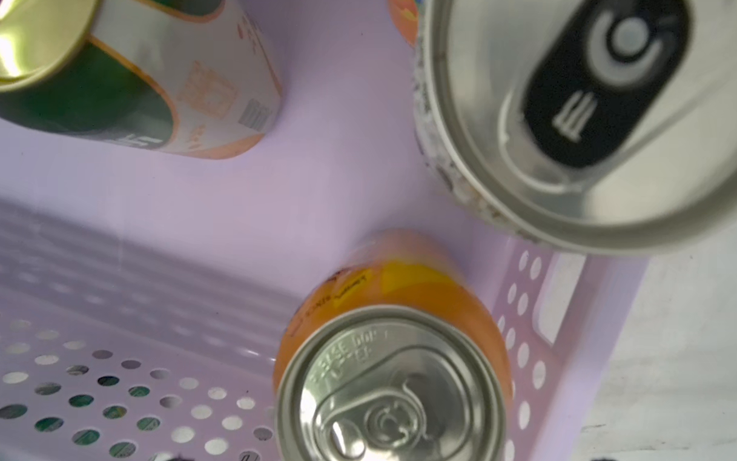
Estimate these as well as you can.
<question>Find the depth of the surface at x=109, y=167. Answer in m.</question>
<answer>0.216 metres.</answer>
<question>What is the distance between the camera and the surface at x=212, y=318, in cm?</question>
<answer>The surface at x=212, y=318 sits about 21.8 centimetres away.</answer>
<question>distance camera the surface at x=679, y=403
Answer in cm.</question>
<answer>The camera is 19.8 centimetres from the surface at x=679, y=403.</answer>
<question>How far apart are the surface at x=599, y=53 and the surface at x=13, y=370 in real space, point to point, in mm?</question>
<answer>My estimate is 233 millimetres.</answer>
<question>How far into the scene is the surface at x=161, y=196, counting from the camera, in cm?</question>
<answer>Its depth is about 21.4 centimetres.</answer>
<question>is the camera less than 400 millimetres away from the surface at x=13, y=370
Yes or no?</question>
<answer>yes</answer>
